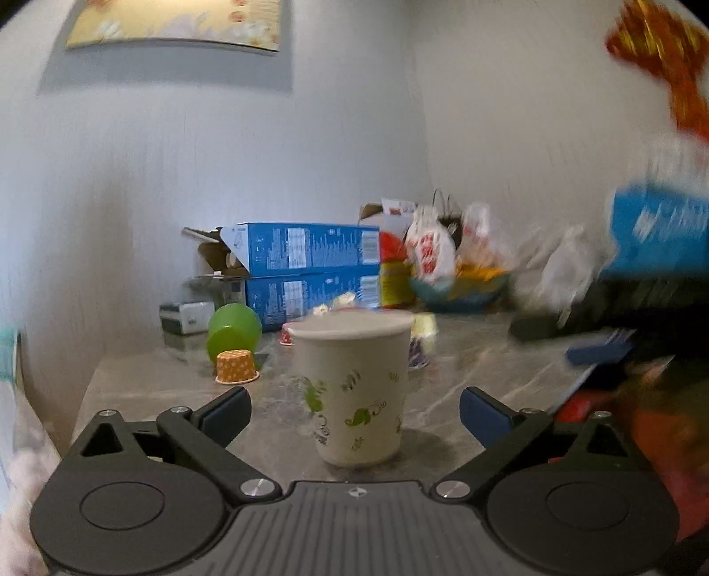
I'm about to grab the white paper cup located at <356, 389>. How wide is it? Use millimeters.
About 56 mm.
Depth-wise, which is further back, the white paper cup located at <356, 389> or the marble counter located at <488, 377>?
The marble counter.
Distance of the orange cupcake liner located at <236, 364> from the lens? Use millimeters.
About 328 mm.
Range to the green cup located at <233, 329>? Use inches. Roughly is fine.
About 14 in.
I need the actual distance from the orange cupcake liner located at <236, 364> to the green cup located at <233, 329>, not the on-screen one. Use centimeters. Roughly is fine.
About 5 cm.
